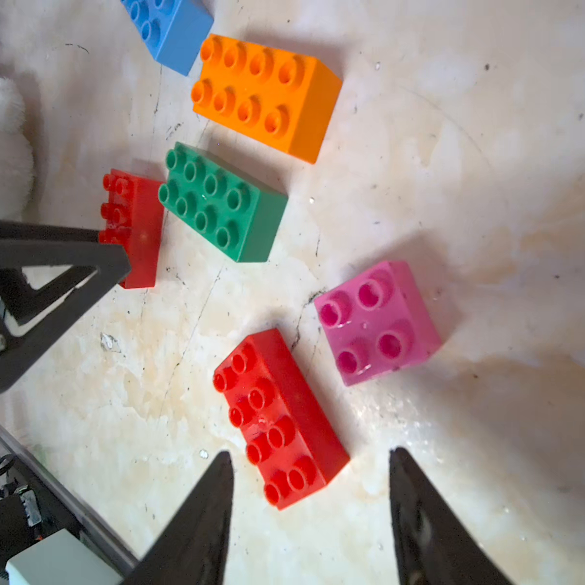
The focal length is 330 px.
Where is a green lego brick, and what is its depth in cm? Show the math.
Position in the image: (234, 212)
Endpoints: (201, 235), (235, 172)
Apparent size = sqrt((235 - 201)^2 + (235 - 172)^2) = 72 px
Real size ≈ 3.0 cm
Distance = focal length * real size / apparent size = 330 * 3.0 / 72 = 13.8 cm
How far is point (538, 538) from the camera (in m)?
0.104
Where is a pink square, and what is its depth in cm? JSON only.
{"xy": [374, 318], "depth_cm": 11.0}
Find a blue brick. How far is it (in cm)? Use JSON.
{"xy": [172, 23], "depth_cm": 16.5}
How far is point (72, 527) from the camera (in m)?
0.309
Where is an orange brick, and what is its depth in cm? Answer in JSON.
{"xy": [267, 92], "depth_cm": 13.2}
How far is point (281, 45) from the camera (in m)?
0.151
